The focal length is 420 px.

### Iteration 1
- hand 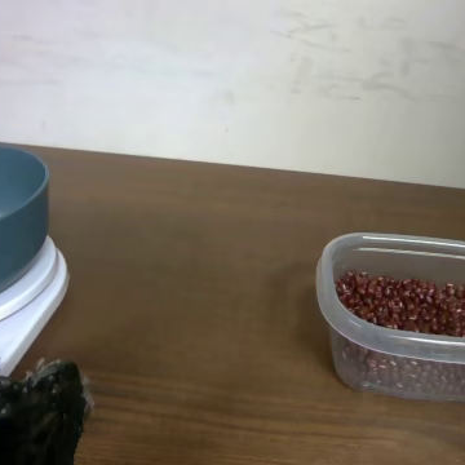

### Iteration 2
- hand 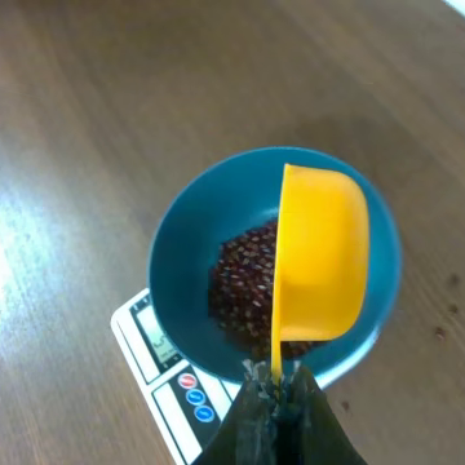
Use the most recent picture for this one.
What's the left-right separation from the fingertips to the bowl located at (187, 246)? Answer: 78 millimeters left
